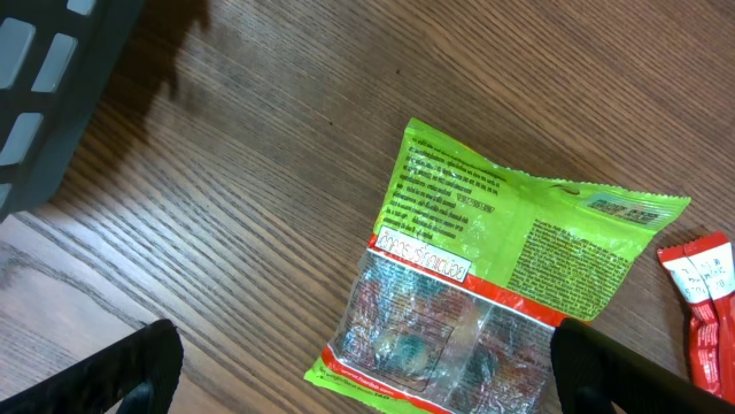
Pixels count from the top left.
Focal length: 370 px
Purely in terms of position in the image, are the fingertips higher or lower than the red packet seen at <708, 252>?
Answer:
In the image, the fingertips appear lower than the red packet seen at <708, 252>.
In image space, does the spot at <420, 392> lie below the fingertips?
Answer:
Yes.
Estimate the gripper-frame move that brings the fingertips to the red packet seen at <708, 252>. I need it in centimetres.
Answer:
The gripper should go 18.7 centimetres to the right, 3.9 centimetres down and 10.1 centimetres forward.
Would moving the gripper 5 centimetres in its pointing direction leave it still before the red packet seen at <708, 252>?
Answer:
yes
